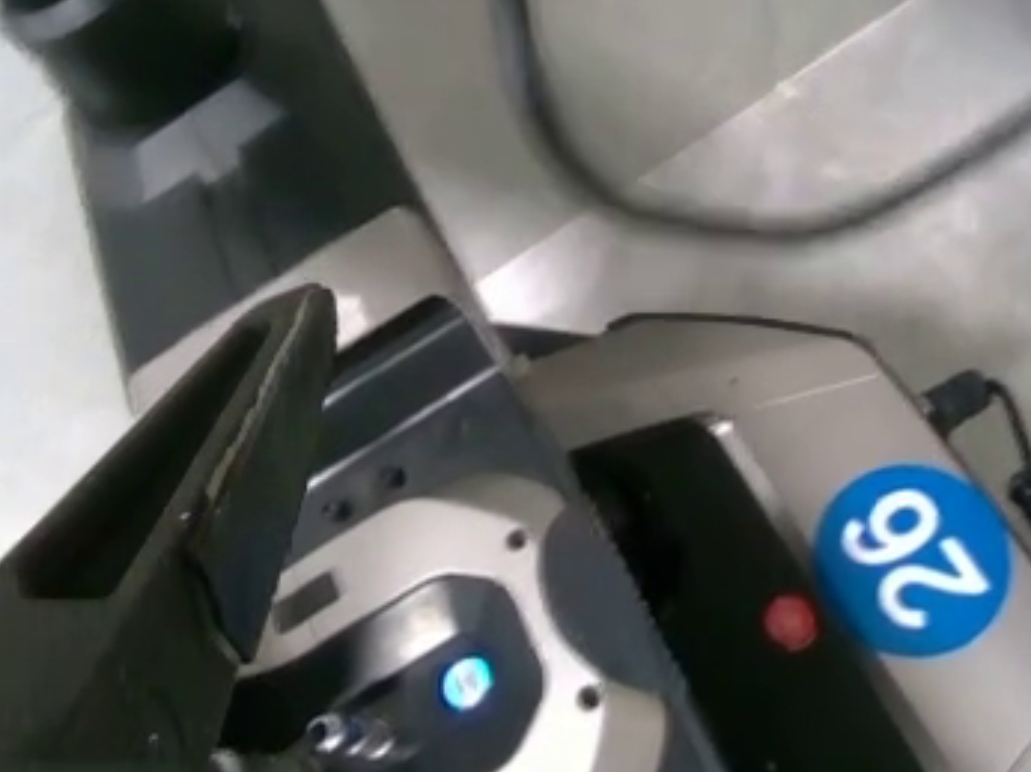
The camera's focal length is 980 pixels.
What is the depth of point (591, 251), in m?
0.93
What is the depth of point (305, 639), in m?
0.50
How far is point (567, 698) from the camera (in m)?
0.47
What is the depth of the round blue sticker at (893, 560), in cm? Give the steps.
Real size ≈ 13.2 cm
Edge pixels: (814, 560), (1008, 560)
Size in pixels = 1008 - 814 = 194 px
Depth = focal length * real size / size in pixels = 980 * 13.2 / 194 = 66.7 cm
